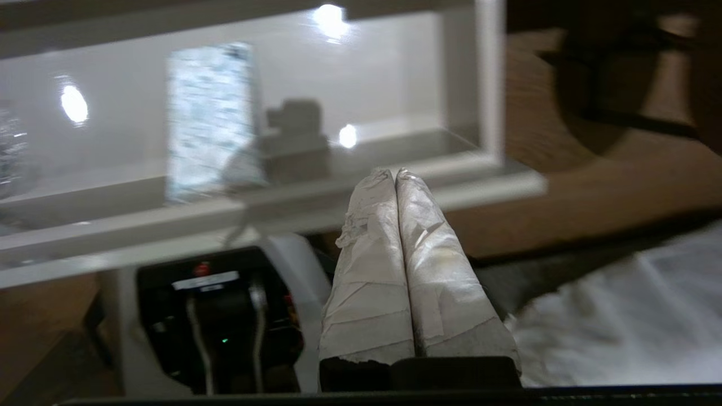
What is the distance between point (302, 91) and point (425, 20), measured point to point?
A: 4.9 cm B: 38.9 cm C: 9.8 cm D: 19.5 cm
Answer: D
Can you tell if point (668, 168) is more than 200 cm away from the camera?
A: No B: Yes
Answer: A
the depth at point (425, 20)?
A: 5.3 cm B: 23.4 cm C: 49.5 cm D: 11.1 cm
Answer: C
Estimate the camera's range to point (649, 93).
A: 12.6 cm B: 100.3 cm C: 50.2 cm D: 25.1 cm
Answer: B
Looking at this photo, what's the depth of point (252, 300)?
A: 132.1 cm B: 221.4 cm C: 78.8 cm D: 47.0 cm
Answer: C
